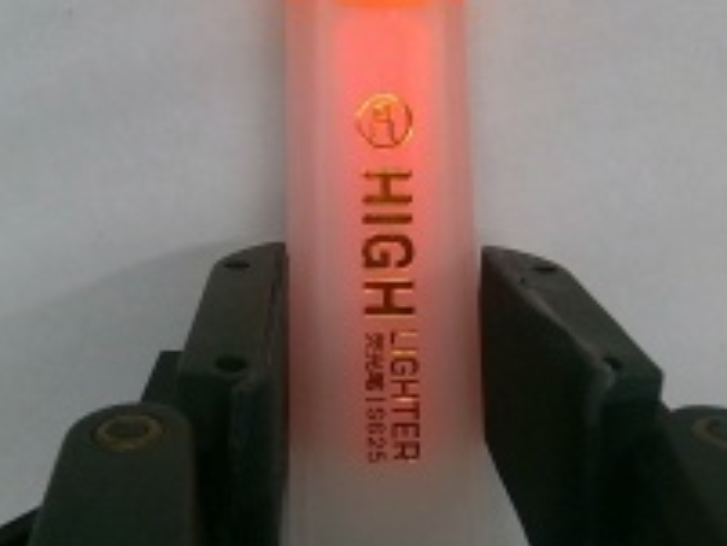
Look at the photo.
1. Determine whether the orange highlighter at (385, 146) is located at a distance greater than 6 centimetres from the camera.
yes
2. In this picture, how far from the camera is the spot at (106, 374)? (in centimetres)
10.7 centimetres
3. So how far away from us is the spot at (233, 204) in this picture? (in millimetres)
112 millimetres
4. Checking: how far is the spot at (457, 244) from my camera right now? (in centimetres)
9.5 centimetres
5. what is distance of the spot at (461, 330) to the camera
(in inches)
3.7 inches
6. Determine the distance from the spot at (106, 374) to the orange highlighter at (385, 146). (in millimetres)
50 millimetres
